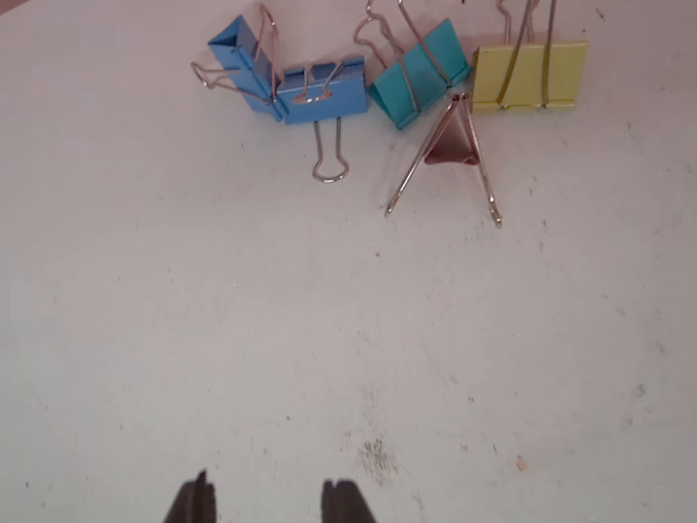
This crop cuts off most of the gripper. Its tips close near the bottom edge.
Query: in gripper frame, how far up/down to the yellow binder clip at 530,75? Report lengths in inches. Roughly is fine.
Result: Move the gripper 2 in up.
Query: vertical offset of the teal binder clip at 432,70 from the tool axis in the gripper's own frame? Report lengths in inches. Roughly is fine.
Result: Move 2 in up.
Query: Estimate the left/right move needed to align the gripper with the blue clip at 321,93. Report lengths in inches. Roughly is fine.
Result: Close to 1 in right.
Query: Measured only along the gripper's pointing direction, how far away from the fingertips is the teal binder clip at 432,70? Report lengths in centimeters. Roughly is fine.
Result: Still 22 cm.
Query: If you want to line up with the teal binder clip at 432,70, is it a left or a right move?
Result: Right.
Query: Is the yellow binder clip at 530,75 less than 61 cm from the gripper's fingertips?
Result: yep
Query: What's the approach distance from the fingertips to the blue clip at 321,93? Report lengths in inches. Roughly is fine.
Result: Around 9 in to go.
